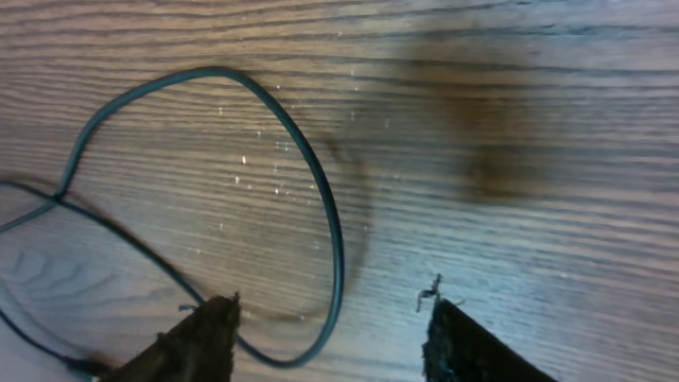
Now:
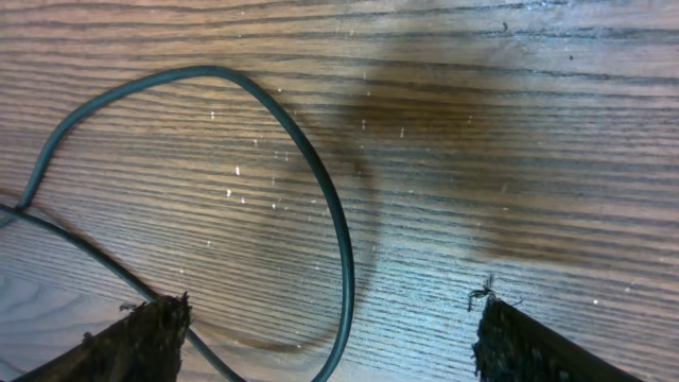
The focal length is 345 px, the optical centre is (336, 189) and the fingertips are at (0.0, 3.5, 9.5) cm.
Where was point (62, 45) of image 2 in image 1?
[88, 50]
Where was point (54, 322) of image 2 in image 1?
[90, 297]
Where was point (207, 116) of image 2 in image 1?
[216, 111]
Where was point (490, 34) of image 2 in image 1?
[460, 33]
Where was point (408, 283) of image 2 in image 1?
[397, 260]
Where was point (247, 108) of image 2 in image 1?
[250, 104]
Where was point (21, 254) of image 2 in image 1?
[60, 237]
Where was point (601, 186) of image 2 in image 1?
[563, 169]
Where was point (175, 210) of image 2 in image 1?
[191, 196]
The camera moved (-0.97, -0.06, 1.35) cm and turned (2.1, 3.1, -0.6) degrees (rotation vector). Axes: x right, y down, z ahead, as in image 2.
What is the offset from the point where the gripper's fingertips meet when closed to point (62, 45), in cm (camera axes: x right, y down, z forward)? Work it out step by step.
Same point in image 1: (88, 50)
Lens distortion: small
With the camera's turn undone = (88, 50) rotated by (-2.1, -3.1, 0.6) degrees = (64, 56)
Shift in y = 56 - 45 = 11 px
Pixels from centre = 56 - 189 = -133 px
Depth = (focal length * move down - pixels from centre * move ahead) / shift = (345 * (-0.06) - (-133) * 1.35) / 11 = (-20.7 - (-179.55)) / 11 = 158.85 / 11 = 14.4 cm
Right of the camera ~ -11.6 cm
Down from the camera ~ -6.1 cm
Offset = (right, down, depth) - fingertips = (-11.6, -6.1, 14.4) - (0.0, 3.5, 9.5) = (-11.6, -9.6, 4.9) cm
Would the fingertips close on that exact spot? no
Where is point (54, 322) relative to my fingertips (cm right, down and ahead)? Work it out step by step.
Same point in image 1: (90, 297)
Lens distortion: small
With the camera's turn undone = (90, 297) rotated by (-2.1, -3.1, 0.6) degrees = (56, 313)
Shift in y = 313 - 322 = -9 px, too small to triangulate
Estimated depth ~ 20.5 cm
Right of the camera ~ -16.9 cm
Down from the camera ~ 8.0 cm
Offset = (right, down, depth) - fingertips = (-16.9, 8.0, 20.5) - (0.0, 3.5, 9.5) = (-16.9, 4.5, 11.0) cm
Would the fingertips close on that exact spot? no
